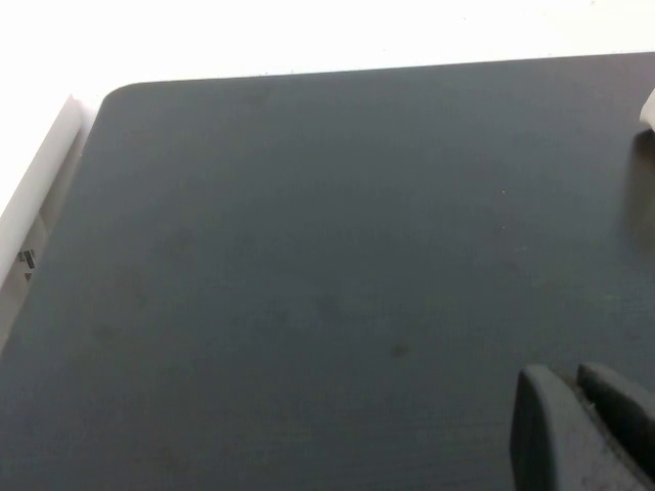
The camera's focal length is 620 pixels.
Q1. Let me know the depth of the spot at (99, 151). (Unit: centimeters) Digits only.
A1. 46.1

Q2. how far apart the spot at (34, 350) and the spot at (72, 262)
(Unit: centimeters) Digits only.
A2. 6.7

Q3. Checking: how far is the spot at (121, 432) from my camera right now in centimeters? Digits only.
A3. 27.8

Q4. The spot at (213, 235) closer than the spot at (34, 350)?
A4. nope

Q5. Camera-wise, the spot at (72, 262) or the spot at (475, 464), which is closer?
A5. spot at (475, 464)

Q6. What is the distance between the camera and the spot at (27, 414) in centimeters? Digits only.
A6. 28.8

